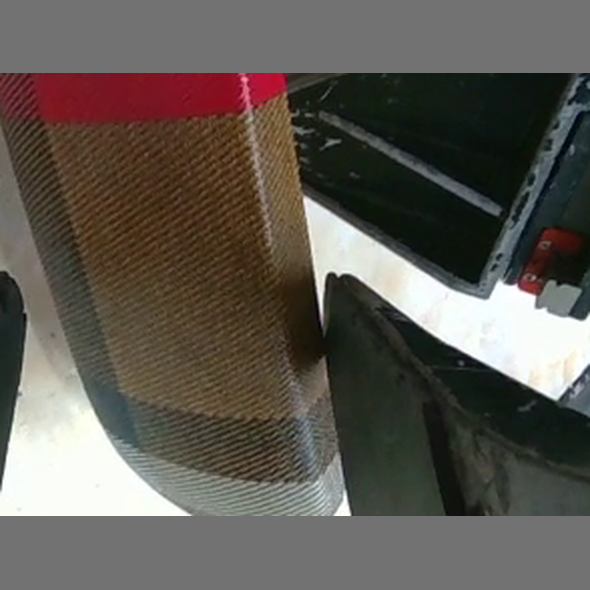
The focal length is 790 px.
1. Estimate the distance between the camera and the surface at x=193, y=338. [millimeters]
Roughly 140 mm from the viewpoint.
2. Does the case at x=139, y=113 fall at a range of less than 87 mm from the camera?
no
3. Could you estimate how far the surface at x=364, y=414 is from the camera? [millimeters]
The surface at x=364, y=414 sits about 123 mm away.
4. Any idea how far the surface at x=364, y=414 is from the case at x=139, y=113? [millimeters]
I get 58 mm.
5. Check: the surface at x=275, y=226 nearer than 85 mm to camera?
no
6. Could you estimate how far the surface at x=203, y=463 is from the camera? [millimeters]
Estimated at 154 mm.
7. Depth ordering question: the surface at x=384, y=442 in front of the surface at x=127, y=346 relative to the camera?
yes
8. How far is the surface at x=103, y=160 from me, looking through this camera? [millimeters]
Close to 126 mm.
